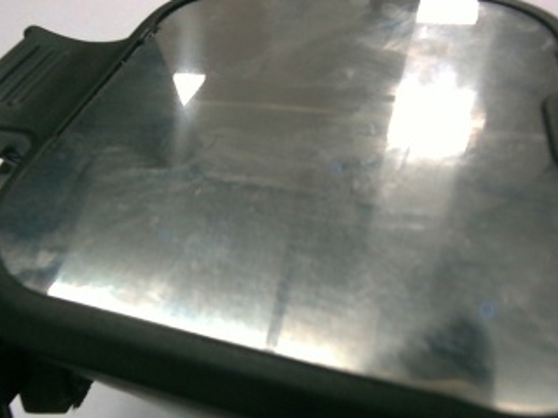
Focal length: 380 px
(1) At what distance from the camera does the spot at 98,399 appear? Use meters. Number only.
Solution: 0.112
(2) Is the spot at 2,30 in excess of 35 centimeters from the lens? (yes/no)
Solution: No
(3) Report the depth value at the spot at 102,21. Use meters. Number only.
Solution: 0.248
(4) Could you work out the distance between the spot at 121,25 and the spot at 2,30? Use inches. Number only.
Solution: 3.4
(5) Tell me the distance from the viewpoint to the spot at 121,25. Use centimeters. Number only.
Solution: 24.3
